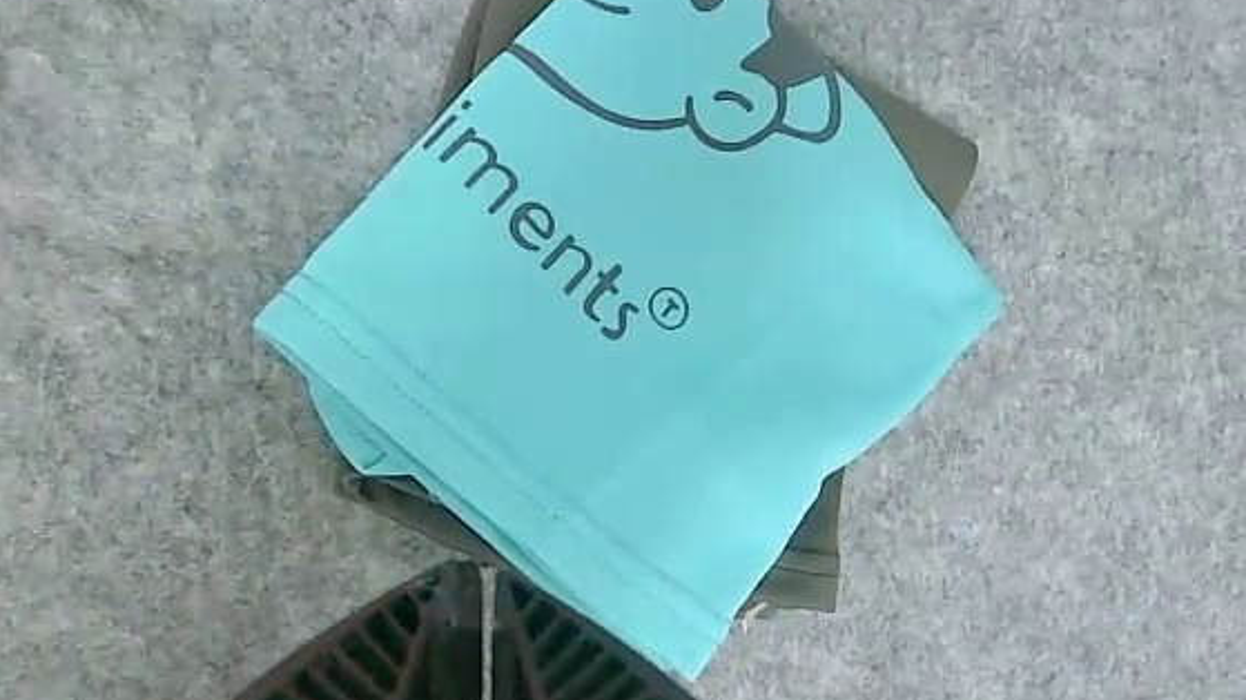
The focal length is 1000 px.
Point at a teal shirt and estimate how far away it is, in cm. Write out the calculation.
Pixel: (647, 273)
Edge pixels: (437, 118), (850, 462)
Span in pixels = sqrt((850 - 437)**2 + (462 - 118)**2) = 537 px
Actual span ~ 14.2 cm
Distance from the camera = focal length * actual span / span in pixels = 1000 * 14.2 / 537 = 26.4 cm
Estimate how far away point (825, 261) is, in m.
0.285
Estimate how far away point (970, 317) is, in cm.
29.4
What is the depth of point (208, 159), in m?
0.273
